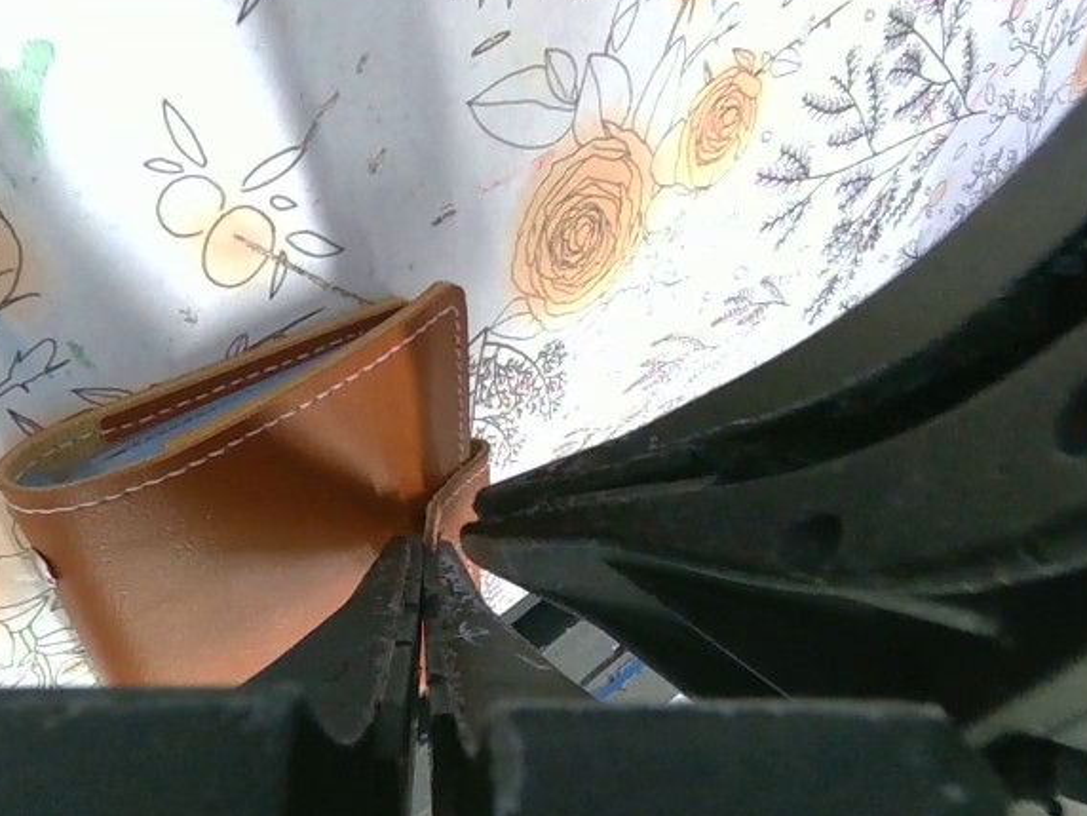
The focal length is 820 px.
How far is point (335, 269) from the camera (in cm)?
13.5
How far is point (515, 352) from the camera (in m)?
0.175
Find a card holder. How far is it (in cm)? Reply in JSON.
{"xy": [211, 499], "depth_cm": 12.1}
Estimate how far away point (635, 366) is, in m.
0.208
